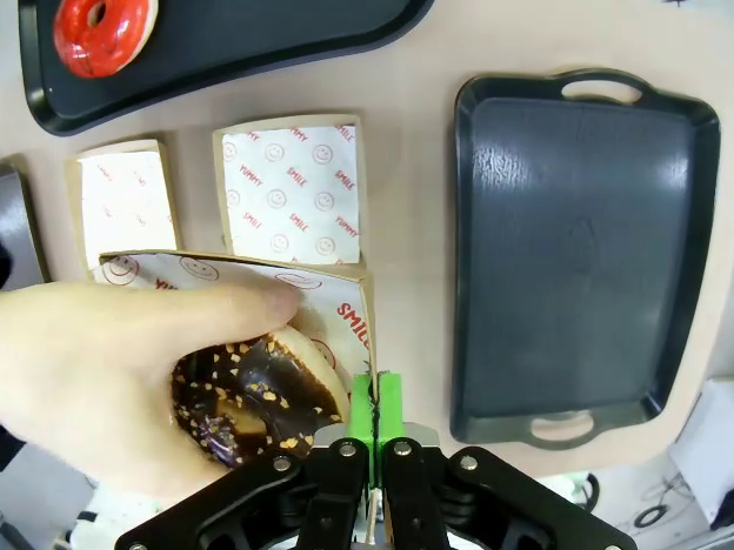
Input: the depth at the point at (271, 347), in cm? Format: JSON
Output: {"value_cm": 16.3}
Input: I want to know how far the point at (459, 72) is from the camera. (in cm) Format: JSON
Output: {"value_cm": 34.3}
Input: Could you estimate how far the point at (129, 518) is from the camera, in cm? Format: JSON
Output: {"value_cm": 64.4}
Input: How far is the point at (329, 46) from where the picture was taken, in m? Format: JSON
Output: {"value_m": 0.337}
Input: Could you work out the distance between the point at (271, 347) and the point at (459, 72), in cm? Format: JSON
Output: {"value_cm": 29.9}
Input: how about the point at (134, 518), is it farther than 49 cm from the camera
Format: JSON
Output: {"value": true}
